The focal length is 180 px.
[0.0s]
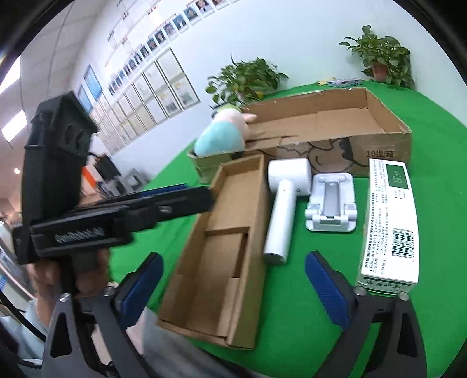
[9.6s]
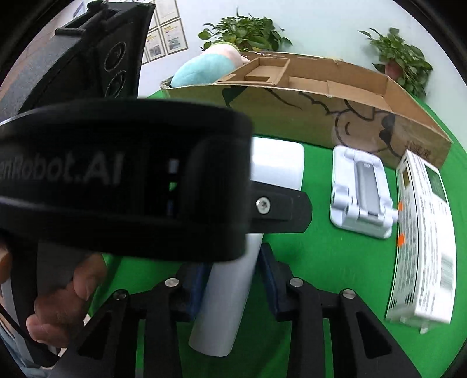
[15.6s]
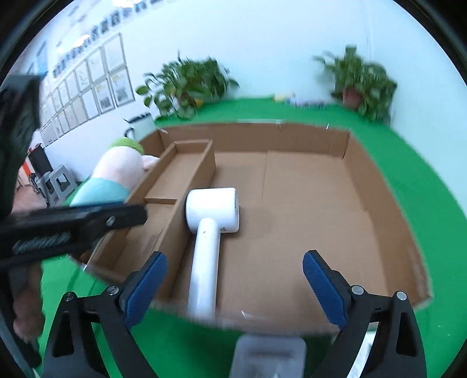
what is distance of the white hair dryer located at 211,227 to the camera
19.4 centimeters.
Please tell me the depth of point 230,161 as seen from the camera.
35.7 centimeters.
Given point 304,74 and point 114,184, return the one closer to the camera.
Point 114,184.
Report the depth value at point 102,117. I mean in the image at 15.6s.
154.3 centimeters.
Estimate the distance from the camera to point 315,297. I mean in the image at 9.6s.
6.4 centimeters.
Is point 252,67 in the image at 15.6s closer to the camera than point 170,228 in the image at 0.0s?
No.
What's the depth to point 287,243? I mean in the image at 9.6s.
11.5 centimeters.
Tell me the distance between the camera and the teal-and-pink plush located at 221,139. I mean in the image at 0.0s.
40.2 centimeters.
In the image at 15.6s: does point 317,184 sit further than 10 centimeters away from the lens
Yes.
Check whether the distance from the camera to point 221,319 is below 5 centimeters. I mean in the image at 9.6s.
No.
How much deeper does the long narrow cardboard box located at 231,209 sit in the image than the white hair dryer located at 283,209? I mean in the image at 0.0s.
3.7 centimeters.
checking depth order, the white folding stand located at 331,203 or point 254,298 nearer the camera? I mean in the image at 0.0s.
Point 254,298.
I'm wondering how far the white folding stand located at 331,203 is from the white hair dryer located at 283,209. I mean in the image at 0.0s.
7.0 centimeters.
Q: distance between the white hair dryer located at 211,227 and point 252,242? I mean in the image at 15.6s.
5.6 centimeters.
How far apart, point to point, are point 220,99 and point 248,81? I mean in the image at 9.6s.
4.1 centimeters.
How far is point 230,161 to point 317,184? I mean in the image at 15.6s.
17.6 centimeters.
